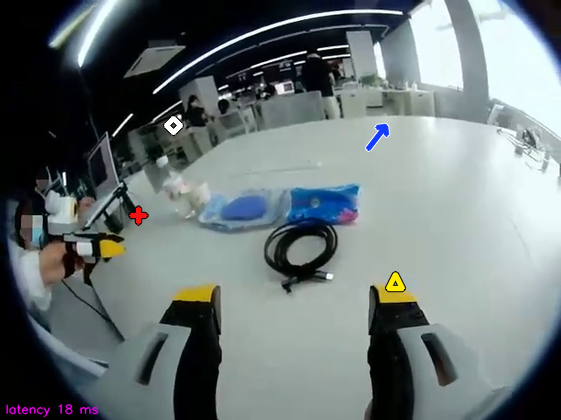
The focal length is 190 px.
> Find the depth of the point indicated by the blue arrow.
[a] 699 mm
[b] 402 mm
a
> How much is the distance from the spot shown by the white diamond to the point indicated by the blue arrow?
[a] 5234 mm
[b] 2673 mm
a
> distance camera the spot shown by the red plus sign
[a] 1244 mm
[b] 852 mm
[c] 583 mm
c
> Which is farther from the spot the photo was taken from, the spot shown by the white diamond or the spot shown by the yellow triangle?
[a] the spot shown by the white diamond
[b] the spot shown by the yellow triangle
a
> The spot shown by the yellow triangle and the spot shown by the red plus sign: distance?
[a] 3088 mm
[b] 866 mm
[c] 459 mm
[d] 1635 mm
b
